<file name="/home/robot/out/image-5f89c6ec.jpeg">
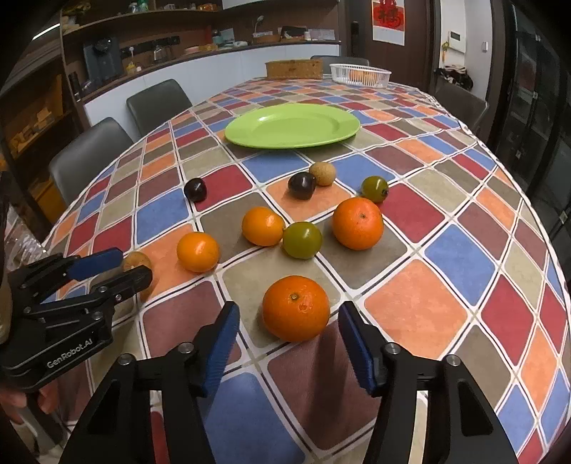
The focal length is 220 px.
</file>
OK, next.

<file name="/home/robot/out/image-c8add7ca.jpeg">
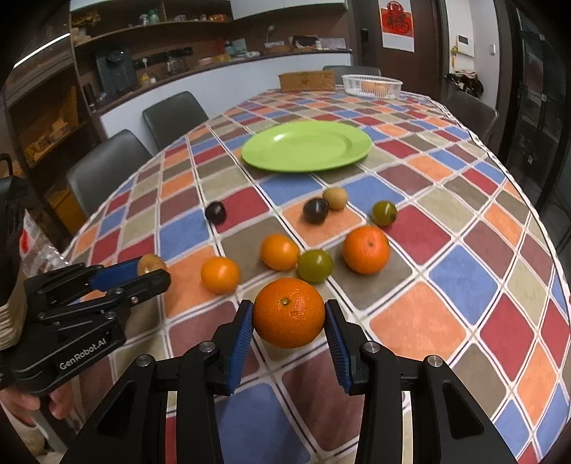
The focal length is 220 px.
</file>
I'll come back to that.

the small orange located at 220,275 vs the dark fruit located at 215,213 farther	The dark fruit
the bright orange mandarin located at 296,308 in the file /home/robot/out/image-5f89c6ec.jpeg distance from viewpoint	0.112 m
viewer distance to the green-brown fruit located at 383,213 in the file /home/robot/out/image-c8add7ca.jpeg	0.204 m
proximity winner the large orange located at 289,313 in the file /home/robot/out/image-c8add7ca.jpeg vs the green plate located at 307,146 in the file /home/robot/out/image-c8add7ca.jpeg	The large orange
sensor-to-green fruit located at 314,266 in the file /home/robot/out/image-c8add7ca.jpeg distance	0.172 m
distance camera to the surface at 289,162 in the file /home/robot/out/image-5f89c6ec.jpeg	0.264 m
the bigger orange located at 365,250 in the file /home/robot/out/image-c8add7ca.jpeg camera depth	0.164 m
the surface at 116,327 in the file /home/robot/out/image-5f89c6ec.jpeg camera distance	0.136 m
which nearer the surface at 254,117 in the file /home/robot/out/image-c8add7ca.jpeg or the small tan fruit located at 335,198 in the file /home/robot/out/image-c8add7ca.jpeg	The small tan fruit located at 335,198 in the file /home/robot/out/image-c8add7ca.jpeg
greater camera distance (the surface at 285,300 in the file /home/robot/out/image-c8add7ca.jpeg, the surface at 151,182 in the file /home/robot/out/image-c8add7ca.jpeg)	The surface at 151,182 in the file /home/robot/out/image-c8add7ca.jpeg
